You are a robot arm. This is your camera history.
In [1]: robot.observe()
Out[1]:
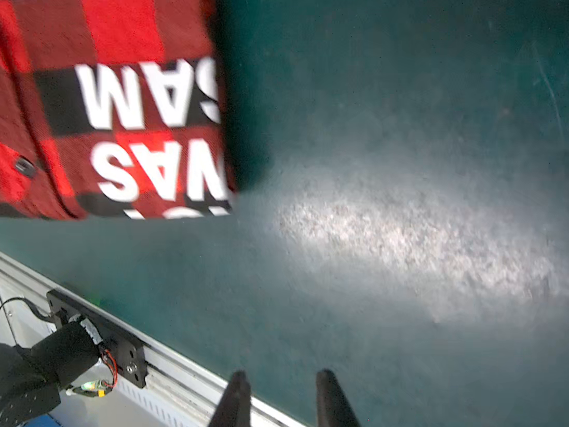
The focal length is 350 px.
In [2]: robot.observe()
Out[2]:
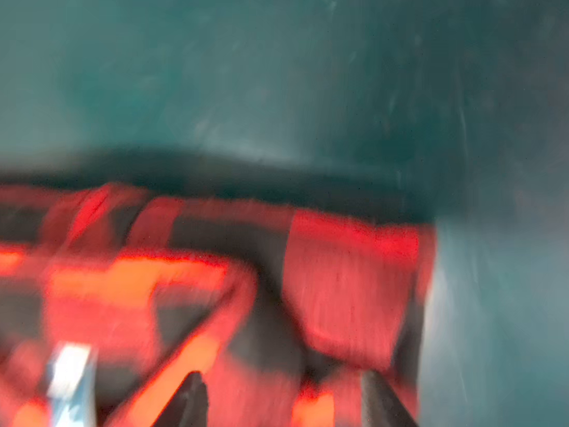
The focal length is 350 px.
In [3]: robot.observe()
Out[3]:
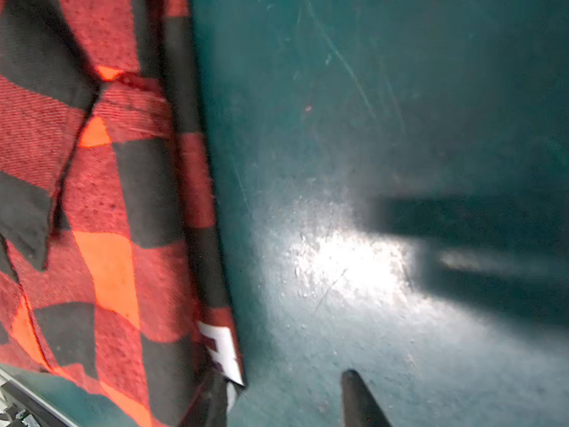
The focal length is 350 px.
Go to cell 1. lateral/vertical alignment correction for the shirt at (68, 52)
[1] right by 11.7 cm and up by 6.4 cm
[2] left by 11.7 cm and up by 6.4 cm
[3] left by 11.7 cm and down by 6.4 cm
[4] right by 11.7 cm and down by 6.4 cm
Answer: 2
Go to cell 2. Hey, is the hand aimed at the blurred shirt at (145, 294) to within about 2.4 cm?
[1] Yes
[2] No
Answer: 2
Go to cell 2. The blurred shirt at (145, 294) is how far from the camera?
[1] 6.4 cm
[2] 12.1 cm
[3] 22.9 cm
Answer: 2
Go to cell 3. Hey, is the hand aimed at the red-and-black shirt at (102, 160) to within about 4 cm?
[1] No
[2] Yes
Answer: 1
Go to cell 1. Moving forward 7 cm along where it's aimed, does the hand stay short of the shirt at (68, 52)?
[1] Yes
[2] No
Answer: 1
